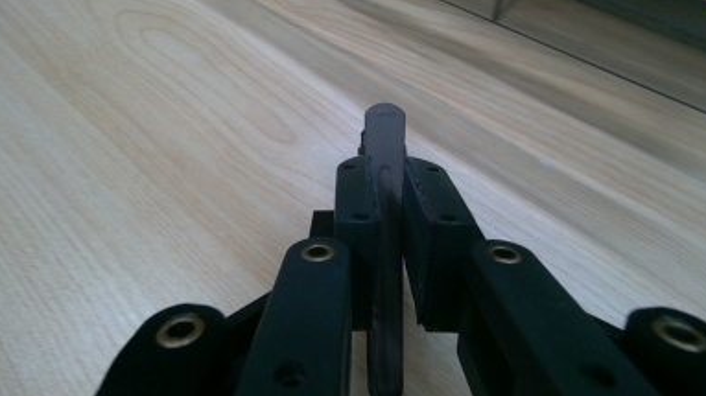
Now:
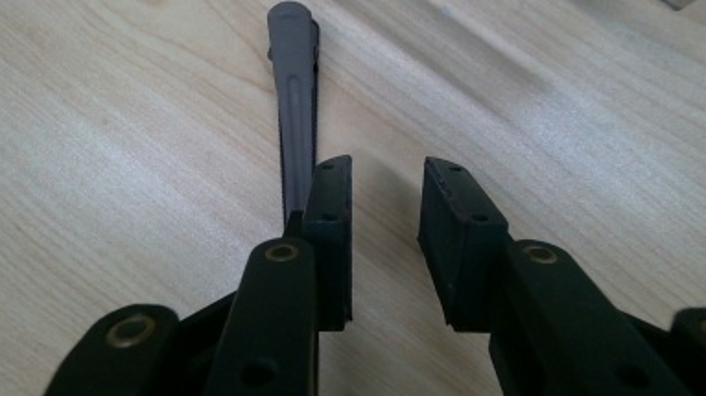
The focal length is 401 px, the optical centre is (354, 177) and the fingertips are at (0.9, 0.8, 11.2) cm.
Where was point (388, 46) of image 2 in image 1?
[497, 187]
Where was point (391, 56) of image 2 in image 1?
[501, 194]
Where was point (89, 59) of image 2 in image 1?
[221, 182]
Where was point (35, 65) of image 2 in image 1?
[174, 184]
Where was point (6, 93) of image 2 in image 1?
[141, 205]
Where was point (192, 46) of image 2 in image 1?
[317, 177]
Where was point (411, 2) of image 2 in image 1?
[513, 153]
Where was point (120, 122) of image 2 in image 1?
[239, 236]
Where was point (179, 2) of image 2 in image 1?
[309, 144]
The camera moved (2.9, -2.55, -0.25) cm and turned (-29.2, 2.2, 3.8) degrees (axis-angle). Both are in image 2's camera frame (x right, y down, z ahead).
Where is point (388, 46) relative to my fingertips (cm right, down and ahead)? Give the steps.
In image 1: (497, 187)
Lens distortion: small
With the camera's turn undone = (497, 187) rotated by (29.2, -2.2, -3.8) degrees = (491, -44)
Disparity in x = 491 - 388 = 103 px
Pixels from centre = 491 - 354 = 137 px
Depth = (focal length * move right - pixels from centre * move ahead) / disparity = (401 * 2.9 - 137 * (-0.25)) / 103 = (1162.9 - (-34.25)) / 103 = 1197.15 / 103 = 11.6 cm
Right of the camera = (x - centre x) * depth / focal length = (388 - 354) * 11.6 / 401 = 1.0 cm
Down from the camera = (y - centre y) * depth / focal length = (46 - 177) * 11.6 / 401 = -3.8 cm
From the fingertips = (right, down, depth) - fingertips = (1.0, -3.8, 11.6) - (0.9, 0.8, 11.2) = (0.1, -4.6, 0.4) cm
Between the fingers? no
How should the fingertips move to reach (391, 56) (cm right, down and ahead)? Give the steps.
In image 1: (501, 194)
Lens distortion: small
With the camera's turn undone = (501, 194) rotated by (29.2, -2.2, -3.8) degrees = (494, -35)
Disparity in x = 494 - 391 = 103 px
Pixels from centre = 494 - 354 = 140 px
Depth = (focal length * move right - pixels from centre * move ahead) / disparity = (401 * 2.9 - 140 * (-0.25)) / 103 = (1162.9 - (-35)) / 103 = 1197.9 / 103 = 11.6 cm
Right of the camera = (x - centre x) * depth / focal length = (391 - 354) * 11.6 / 401 = 1.1 cm
Down from the camera = (y - centre y) * depth / focal length = (56 - 177) * 11.6 / 401 = -3.5 cm
From the fingertips = (right, down, depth) - fingertips = (1.1, -3.5, 11.6) - (0.9, 0.8, 11.2) = (0.2, -4.3, 0.4) cm
Between the fingers? no
